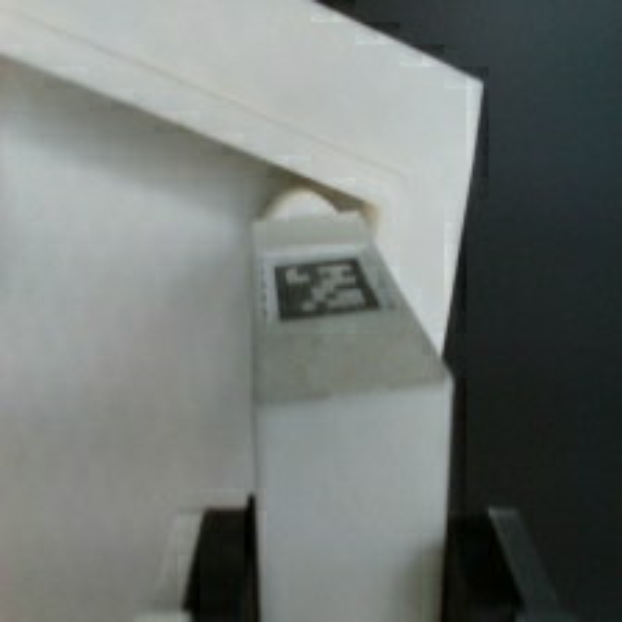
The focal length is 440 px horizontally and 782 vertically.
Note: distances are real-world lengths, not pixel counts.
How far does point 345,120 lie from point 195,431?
0.271ft

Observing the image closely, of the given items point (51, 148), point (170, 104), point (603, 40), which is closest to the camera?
point (170, 104)

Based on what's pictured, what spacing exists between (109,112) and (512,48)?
0.139 metres

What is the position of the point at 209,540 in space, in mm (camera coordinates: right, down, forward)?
(-18, 23, 76)

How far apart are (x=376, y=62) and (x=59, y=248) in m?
0.108

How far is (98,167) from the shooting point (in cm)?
14.4

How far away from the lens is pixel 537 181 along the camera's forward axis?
0.166m

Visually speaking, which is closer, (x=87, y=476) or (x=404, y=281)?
(x=404, y=281)

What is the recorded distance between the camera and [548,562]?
0.188 m

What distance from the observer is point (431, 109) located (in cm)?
12.9

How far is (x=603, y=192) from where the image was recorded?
0.558 ft

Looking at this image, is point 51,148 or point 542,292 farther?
point 542,292

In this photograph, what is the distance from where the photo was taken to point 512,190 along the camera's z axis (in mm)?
165

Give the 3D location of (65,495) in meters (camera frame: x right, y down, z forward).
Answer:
(-0.088, 0.038, 0.156)

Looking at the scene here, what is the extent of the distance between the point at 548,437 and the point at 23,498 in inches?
7.86

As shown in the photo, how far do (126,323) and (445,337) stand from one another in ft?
0.383

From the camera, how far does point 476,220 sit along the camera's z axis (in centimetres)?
16.5

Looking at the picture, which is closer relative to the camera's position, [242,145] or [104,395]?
[242,145]

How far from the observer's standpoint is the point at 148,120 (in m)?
0.144

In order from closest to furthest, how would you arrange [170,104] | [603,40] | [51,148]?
[170,104] < [51,148] < [603,40]

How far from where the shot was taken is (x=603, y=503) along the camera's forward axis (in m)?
0.189

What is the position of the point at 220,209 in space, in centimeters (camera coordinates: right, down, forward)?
(-3.2, -1.9, 15.0)

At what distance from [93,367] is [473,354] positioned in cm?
14.0
